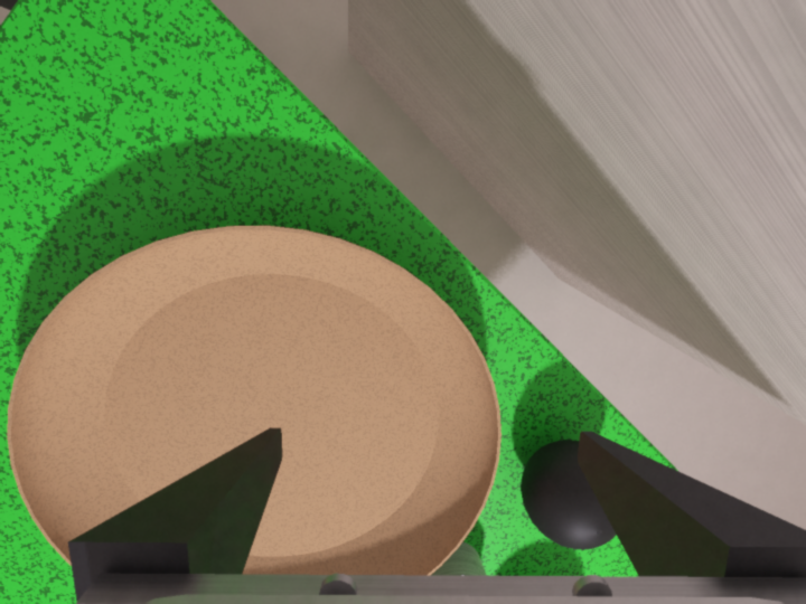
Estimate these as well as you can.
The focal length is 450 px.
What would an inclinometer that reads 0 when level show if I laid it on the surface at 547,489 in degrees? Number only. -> 65
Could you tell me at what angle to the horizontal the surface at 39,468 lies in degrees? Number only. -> 59
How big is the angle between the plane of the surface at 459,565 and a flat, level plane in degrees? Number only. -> 89
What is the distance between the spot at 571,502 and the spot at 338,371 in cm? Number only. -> 14
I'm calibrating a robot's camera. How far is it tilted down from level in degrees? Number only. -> 71
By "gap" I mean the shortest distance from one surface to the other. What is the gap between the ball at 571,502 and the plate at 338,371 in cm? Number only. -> 2
